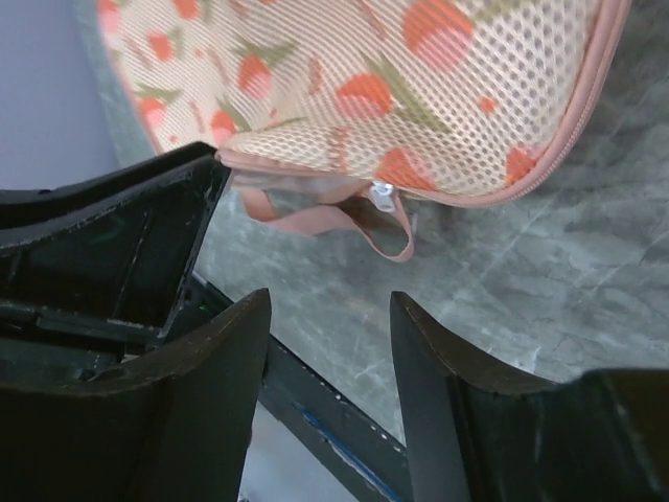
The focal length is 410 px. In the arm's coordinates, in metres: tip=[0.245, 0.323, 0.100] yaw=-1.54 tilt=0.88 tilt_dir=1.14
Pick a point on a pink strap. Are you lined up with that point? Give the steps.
Pink strap: pixel (317, 220)
Spot straight below the gripper: (462, 228)
Gap right in the picture ≈ -0.091 m
Gap up in the picture ≈ -0.023 m
Picture right, in the arm's axes = (cos(yaw), sin(yaw)) = (cos(-1.54), sin(-1.54)) = (0.031, -1.000)
Picture up, in the arm's axes = (-sin(yaw), cos(yaw)) = (1.000, 0.031)
Move = gap right × picture right + gap up × picture up = -0.091 × (0.031, -1.000) + (-0.023) × (1.000, 0.031) = (-0.026, 0.090) m
Goal = tip + move = (0.245, 0.323) + (-0.026, 0.090) = (0.219, 0.413) m
Length of the move = √((-0.026)² + 0.090²) = 0.094 m
Lined up (within 0.02 m)? 0.094 ≥ 0.02, so no
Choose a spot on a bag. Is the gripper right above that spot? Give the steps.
Bag: pixel (452, 104)
Spot straight below the gripper: (462, 228)
Gap right in the picture ≈ 0.013 m (measured in the arm's xy plane; from this camera angle, the point appears left of the landing spot)
Gap up in the picture ≈ 0.065 m
Picture right, in the arm's axes = (cos(yaw), sin(yaw)) = (cos(-1.54), sin(-1.54)) = (0.031, -1.000)
Picture up, in the arm's axes = (-sin(yaw), cos(yaw)) = (1.000, 0.031)
Move = gap right × picture right + gap up × picture up = 0.013 × (0.031, -1.000) + 0.065 × (1.000, 0.031) = (0.065, -0.011) m
Goal = tip + move = (0.245, 0.323) + (0.065, -0.011) = (0.310, 0.312) m
Length of the move = √(0.065² + (-0.011)²) = 0.066 m
Lined up (within 0.02 m)? 0.066 ≥ 0.02, so no
